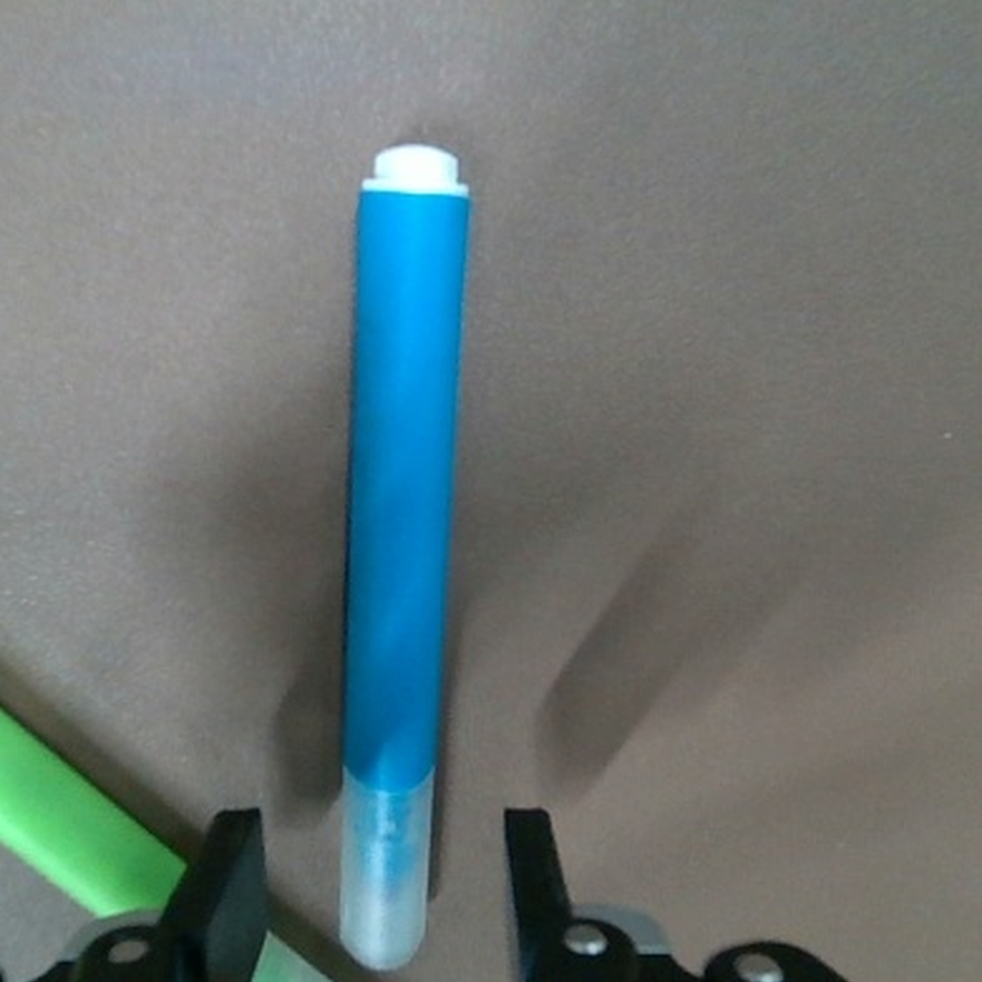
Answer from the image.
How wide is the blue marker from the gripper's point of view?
1.6 centimetres
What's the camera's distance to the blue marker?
14.9 centimetres
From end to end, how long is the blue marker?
13.4 centimetres
